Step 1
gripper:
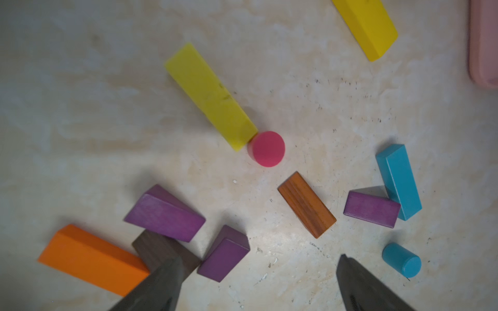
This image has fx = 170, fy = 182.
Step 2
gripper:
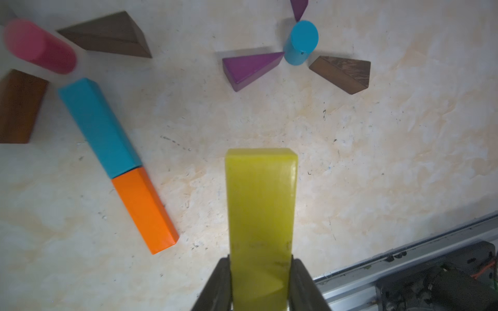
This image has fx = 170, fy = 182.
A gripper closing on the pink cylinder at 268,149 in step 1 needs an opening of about 31 millimetres.
